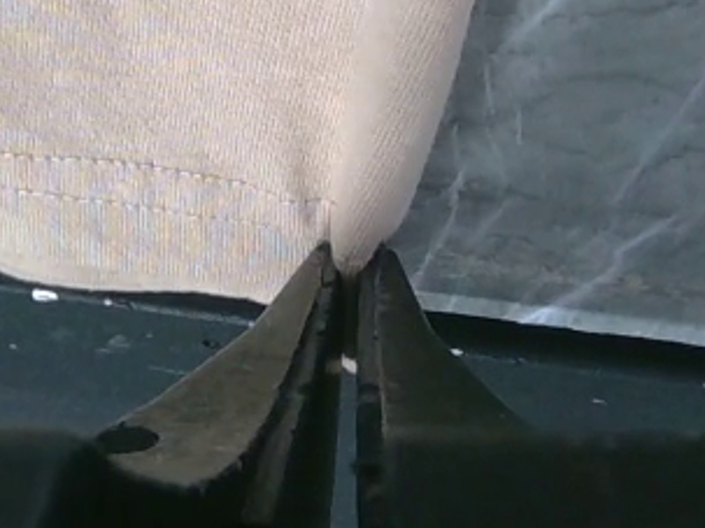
1. distance camera point (154, 38)
A: 23.2 centimeters
B: 12.5 centimeters
B
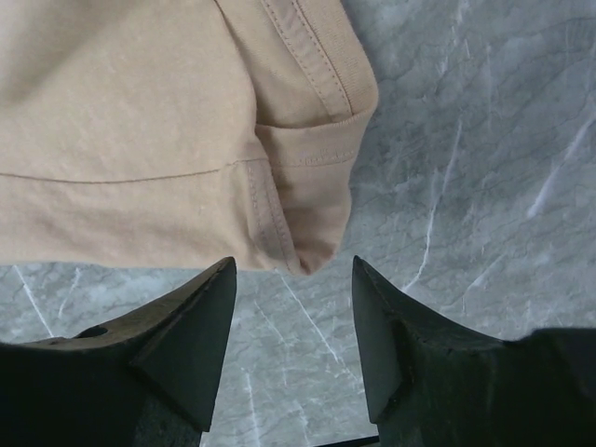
2. distance camera point (328, 288)
A: 12.7 centimeters
B: 8.2 centimeters
C: 19.7 centimeters
D: 5.3 centimeters
C
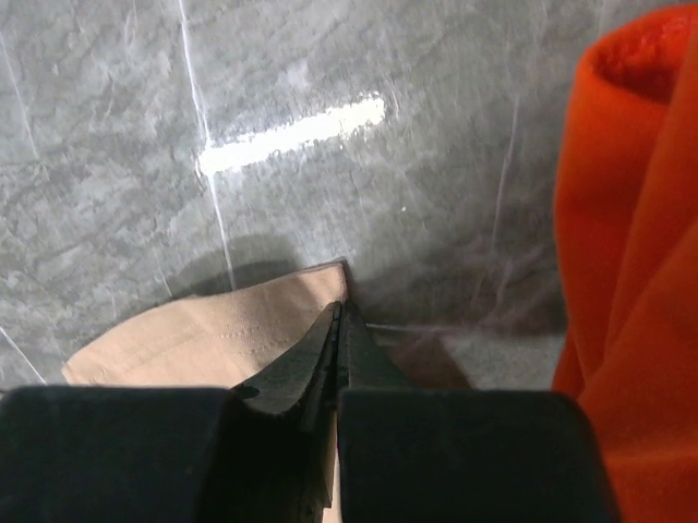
3. distance camera point (29, 309)
A: 150.7 centimeters
B: 40.0 centimeters
C: 20.6 centimeters
D: 77.6 centimeters
C
